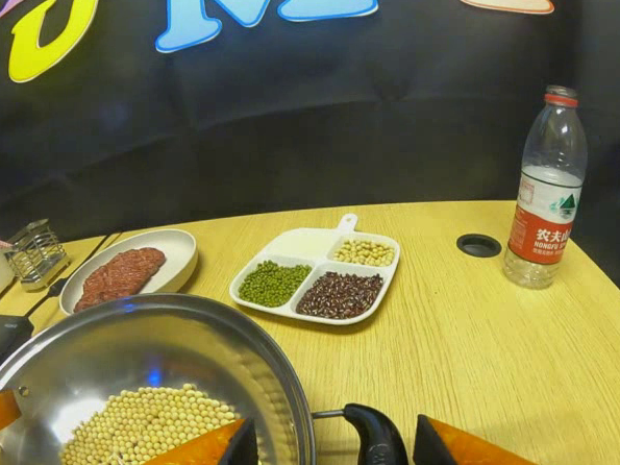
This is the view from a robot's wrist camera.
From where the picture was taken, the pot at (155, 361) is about 234 mm away.
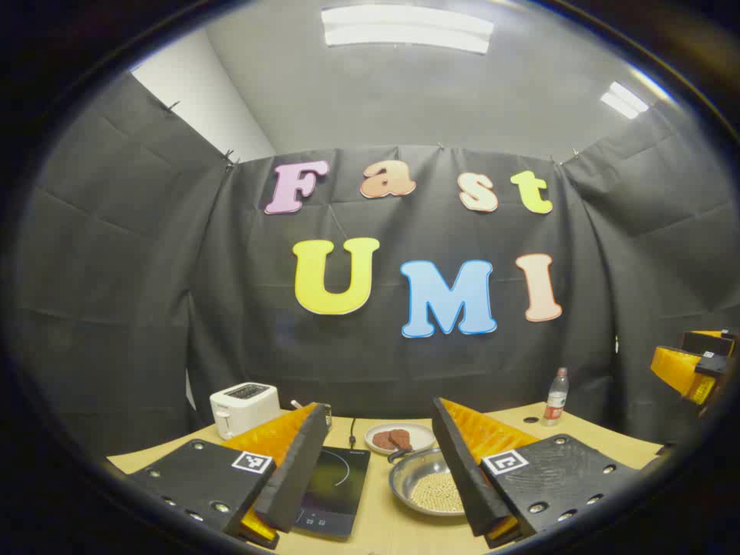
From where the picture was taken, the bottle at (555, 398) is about 508 mm away.
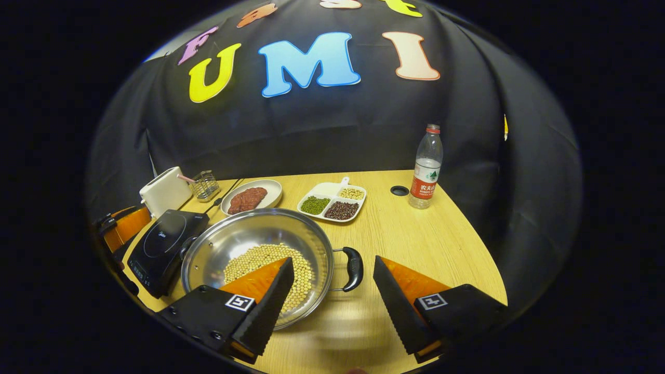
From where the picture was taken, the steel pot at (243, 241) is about 303 mm away.
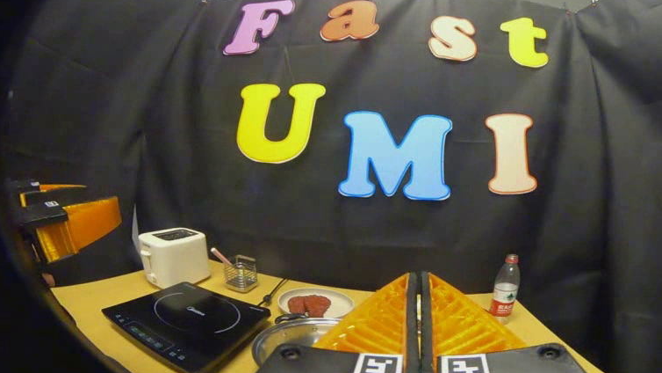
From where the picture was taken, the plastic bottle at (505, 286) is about 549 mm away.
